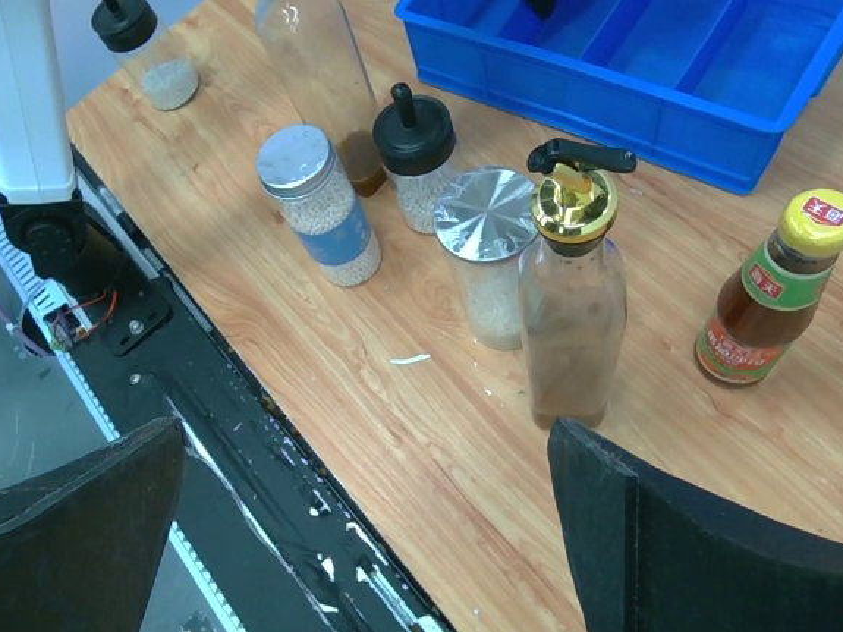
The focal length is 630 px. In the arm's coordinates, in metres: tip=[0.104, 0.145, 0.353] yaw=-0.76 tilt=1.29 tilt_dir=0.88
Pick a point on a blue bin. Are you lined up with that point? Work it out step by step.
Blue bin: at (695, 113)
Spot straight below the gripper: (489, 561)
Error right in the picture ≈ 0.177 m
Error up in the picture ≈ 0.306 m
Picture right, in the arm's axes = (cos(yaw), sin(yaw)) = (cos(-0.76), sin(-0.76)) = (0.725, -0.689)
Picture up, in the arm's axes = (-sin(yaw), cos(yaw)) = (0.689, 0.725)
Move = error right × picture right + error up × picture up = 0.177 × (0.725, -0.689) + 0.306 × (0.689, 0.725) = (0.339, 0.100) m
New position = tip + move = (0.104, 0.145) + (0.339, 0.100) = (0.443, 0.245) m
Length of the move = √(0.339² + 0.100²) = 0.353 m
Lined up (within 0.02 m)? 0.353 ≥ 0.02, so no
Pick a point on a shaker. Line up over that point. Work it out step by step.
Shaker: at (484, 220)
Spot straight below the gripper: (489, 561)
Error right in the picture ≈ 0.021 m
Error up in the picture ≈ 0.185 m
Picture right, in the arm's axes = (cos(yaw), sin(yaw)) = (cos(-0.76), sin(-0.76)) = (0.725, -0.689)
Picture up, in the arm's axes = (-sin(yaw), cos(yaw)) = (0.689, 0.725)
Move = error right × picture right + error up × picture up = 0.021 × (0.725, -0.689) + 0.185 × (0.689, 0.725) = (0.143, 0.120) m
New position = tip + move = (0.104, 0.145) + (0.143, 0.120) = (0.247, 0.265) m
Length of the move = √(0.143² + 0.120²) = 0.187 m
Lined up before the move (within 0.02 m)? 0.187 ≥ 0.02, so no
